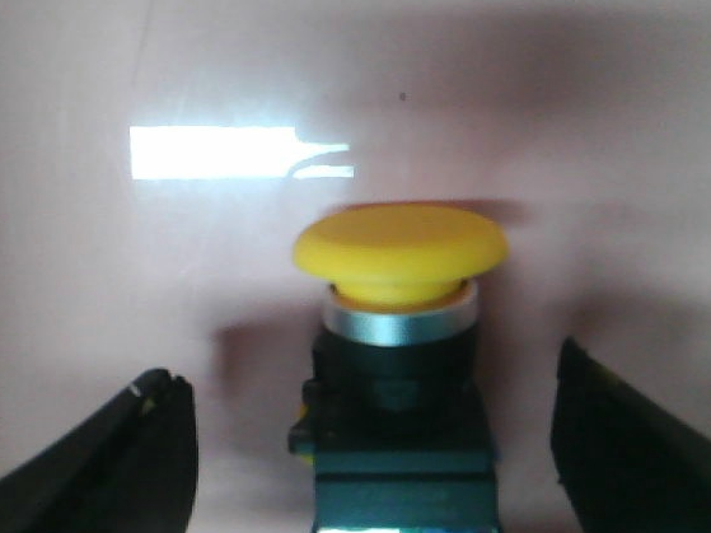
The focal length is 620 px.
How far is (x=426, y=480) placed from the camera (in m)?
0.11

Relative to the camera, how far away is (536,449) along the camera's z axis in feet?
0.36

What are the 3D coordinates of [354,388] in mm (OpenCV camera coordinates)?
(0, 21, 108)

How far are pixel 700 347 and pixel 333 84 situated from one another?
0.10m

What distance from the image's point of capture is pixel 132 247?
135 mm

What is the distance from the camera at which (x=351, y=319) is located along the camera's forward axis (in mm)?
103

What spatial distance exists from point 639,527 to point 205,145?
3.98 inches

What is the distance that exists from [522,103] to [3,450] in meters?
0.14

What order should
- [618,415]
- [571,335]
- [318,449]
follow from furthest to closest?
[571,335]
[318,449]
[618,415]

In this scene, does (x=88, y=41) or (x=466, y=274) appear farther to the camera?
(x=88, y=41)

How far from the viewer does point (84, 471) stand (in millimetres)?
81

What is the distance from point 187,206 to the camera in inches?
5.23

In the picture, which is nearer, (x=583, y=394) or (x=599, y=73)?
(x=583, y=394)

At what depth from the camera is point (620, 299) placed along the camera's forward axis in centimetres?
13.4

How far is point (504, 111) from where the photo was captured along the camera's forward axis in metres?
0.13

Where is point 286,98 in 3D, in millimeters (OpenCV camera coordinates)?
(-14, -34, 127)

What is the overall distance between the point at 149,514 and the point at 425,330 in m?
0.05

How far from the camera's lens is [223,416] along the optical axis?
0.14 metres

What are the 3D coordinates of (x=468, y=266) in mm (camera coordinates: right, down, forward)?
(18, 0, 100)

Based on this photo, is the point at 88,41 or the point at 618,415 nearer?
the point at 618,415

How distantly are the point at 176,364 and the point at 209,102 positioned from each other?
0.190ft

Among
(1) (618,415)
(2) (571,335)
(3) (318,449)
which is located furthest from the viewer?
(2) (571,335)

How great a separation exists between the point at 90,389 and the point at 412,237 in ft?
0.28
